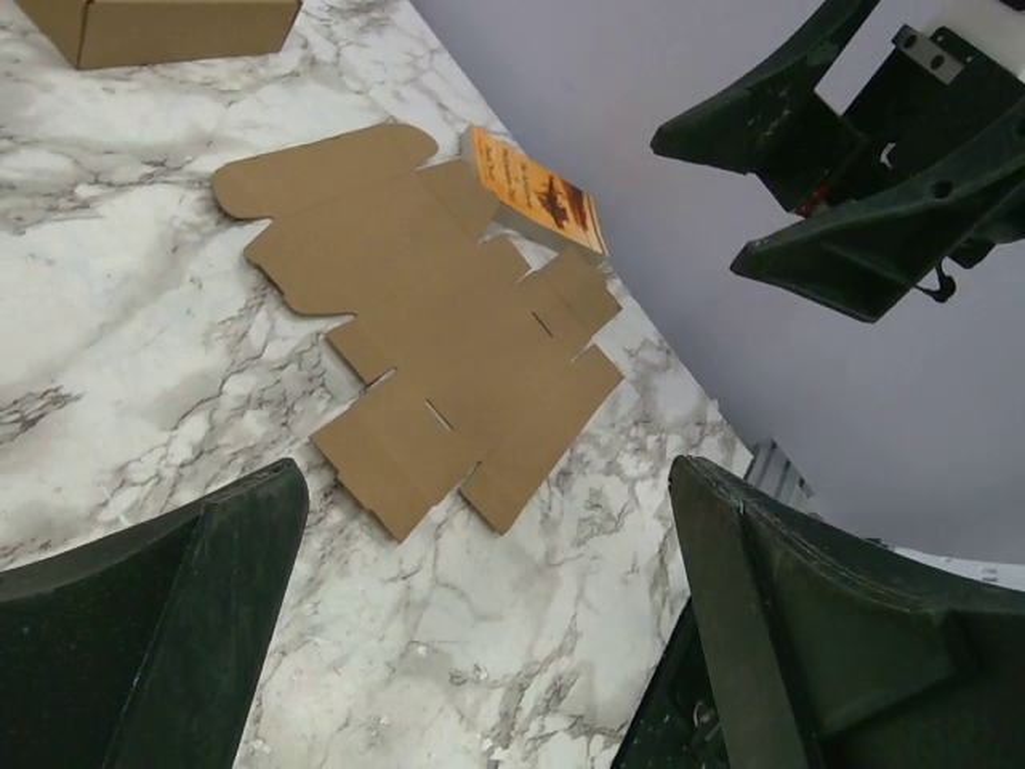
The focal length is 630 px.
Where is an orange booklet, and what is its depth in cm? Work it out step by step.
Pixel: (553, 212)
Opposite edges: (464, 156), (605, 247)
Apparent span = √((605 - 464)² + (247 - 156)²) = 168 px
True span ≈ 18.5 cm
Depth = focal length × true span / apparent span = 630 × 18.5 / 168 = 69.4 cm
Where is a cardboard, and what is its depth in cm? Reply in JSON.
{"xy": [98, 32], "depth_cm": 39.5}
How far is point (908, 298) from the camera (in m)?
0.64
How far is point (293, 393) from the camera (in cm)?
39.8
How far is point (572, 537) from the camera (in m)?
0.50
